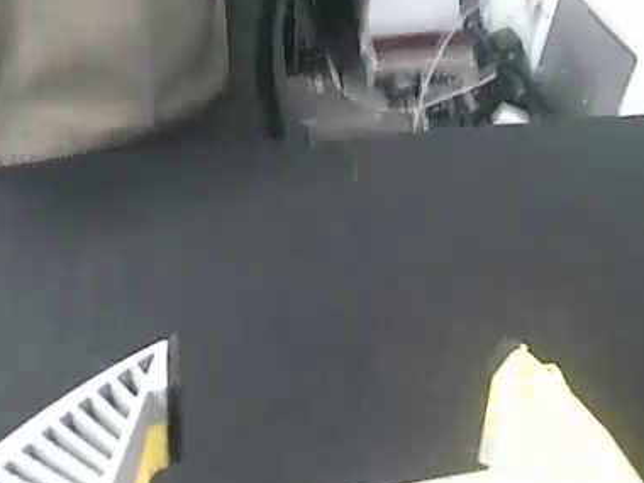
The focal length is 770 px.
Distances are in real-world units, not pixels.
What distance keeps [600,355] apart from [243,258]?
20.4cm

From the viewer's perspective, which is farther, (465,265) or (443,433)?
(465,265)

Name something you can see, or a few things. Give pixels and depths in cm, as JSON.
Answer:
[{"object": "black-covered table", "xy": [34, 270], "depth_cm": 46.1}]

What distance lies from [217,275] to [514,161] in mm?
219

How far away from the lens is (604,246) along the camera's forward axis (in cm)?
49.0

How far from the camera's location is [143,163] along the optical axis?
1.743 feet

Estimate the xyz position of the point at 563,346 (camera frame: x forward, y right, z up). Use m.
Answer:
(0.438, 0.128, -0.056)

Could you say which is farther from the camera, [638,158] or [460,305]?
[638,158]

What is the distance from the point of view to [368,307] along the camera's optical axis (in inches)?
17.75

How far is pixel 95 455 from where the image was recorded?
9.8 centimetres

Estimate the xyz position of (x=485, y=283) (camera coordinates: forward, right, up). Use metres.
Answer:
(0.466, 0.094, -0.024)

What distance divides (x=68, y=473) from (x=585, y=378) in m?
0.372

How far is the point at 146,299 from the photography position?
45.0cm

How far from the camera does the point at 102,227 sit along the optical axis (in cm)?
48.8

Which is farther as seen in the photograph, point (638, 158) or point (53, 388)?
point (638, 158)

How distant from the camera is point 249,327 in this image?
437 millimetres

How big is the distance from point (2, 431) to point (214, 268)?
0.502ft

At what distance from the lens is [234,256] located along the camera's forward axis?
1.557ft
